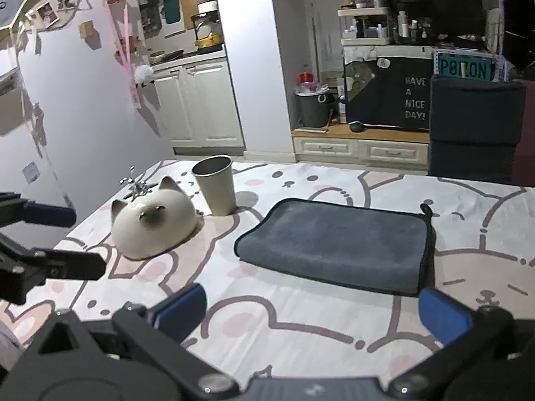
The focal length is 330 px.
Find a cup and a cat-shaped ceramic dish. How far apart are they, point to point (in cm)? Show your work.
Cup: pixel (216, 165), depth ≈ 65.6 cm
Cat-shaped ceramic dish: pixel (152, 224), depth ≈ 54.3 cm
Gap across the image ≈ 14.9 cm
Depth gap = 65.6 − 54.3 = 11.3 cm
Total distance = √(gap across the image² + depth gap²) = √(14.9² + 11.3²) = 18.7 cm
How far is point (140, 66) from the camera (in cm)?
111.0
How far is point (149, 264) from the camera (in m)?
0.550
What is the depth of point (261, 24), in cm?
197.7
